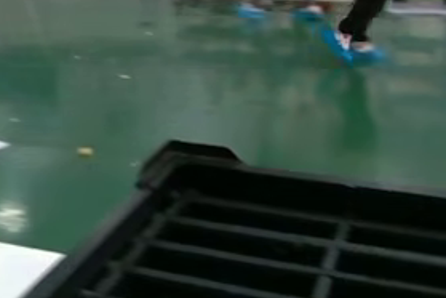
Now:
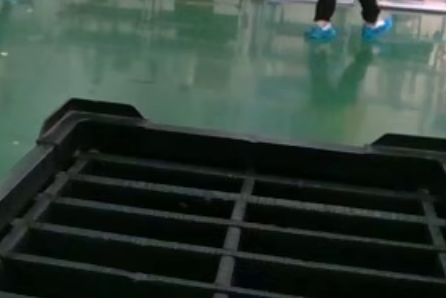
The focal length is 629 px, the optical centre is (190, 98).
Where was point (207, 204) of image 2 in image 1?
[299, 251]
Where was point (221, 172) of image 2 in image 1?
[317, 216]
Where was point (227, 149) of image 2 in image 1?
[323, 193]
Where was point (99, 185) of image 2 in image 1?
[194, 227]
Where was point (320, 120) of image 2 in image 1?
out of view
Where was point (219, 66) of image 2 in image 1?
[338, 85]
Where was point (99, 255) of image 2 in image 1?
out of view
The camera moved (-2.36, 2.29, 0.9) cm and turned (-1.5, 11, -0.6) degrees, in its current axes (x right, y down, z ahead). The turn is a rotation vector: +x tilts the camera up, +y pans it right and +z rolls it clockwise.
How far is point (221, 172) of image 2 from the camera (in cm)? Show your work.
Same point in image 1: (317, 216)
Lens distortion: small
With the camera's turn undone = (317, 216) rotated by (1.5, -11, 0.6) degrees = (193, 198)
Parallax in x = 193 - 221 = -28 px
Pixels from centre = 193 - 190 = 3 px
Depth = (focal length * move right - pixels from centre * move ahead) / parallax = (629 * (-2.36) - 3 * 0.9) / (-28) = (-1484.44 - 2.7) / (-28) = -1487.14 / (-28) = 53.1 cm
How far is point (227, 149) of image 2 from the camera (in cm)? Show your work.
Same point in image 1: (323, 193)
Lens distortion: small
With the camera's turn undone = (323, 193) rotated by (1.5, -11, 0.6) degrees = (199, 175)
Parallax in x = 199 - 227 = -28 px
Pixels from centre = 199 - 190 = 9 px
Depth = (focal length * move right - pixels from centre * move ahead) / parallax = (629 * (-2.36) - 9 * 0.9) / (-28) = (-1484.44 - 8.1) / (-28) = -1492.54 / (-28) = 53.3 cm
